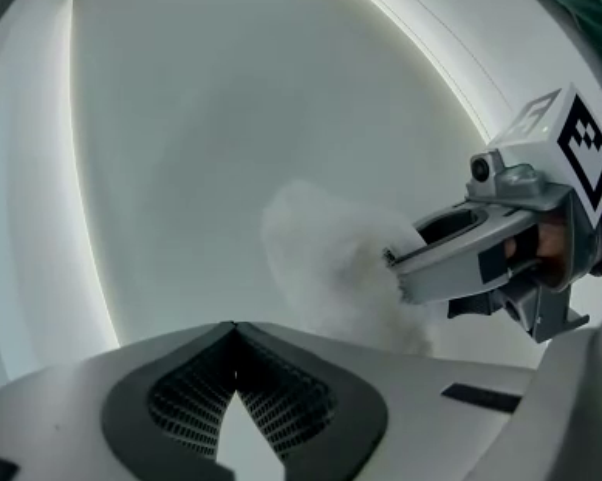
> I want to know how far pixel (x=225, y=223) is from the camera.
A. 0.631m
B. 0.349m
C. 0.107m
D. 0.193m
B
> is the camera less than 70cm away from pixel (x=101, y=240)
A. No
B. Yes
B
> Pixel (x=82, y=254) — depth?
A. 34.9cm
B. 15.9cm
A
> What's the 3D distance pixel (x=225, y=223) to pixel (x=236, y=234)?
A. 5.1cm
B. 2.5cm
B
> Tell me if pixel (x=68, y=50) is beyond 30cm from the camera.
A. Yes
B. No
A
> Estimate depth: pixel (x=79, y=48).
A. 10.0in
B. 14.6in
B
